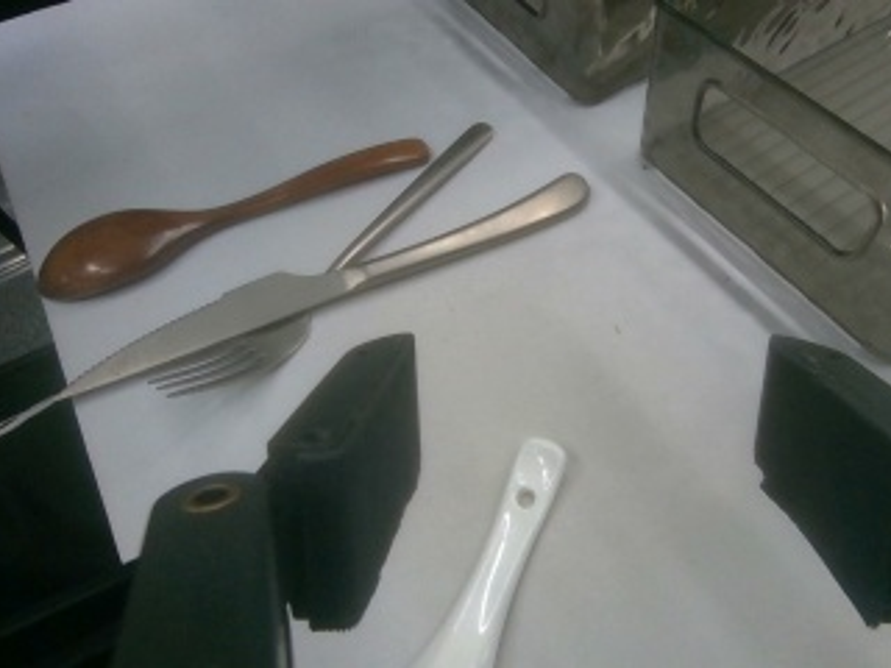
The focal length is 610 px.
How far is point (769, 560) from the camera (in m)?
0.19
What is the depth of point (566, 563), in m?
0.20
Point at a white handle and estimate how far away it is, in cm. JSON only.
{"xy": [488, 591], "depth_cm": 18.8}
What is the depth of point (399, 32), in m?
0.35
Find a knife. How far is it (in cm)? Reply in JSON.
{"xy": [277, 296], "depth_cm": 25.1}
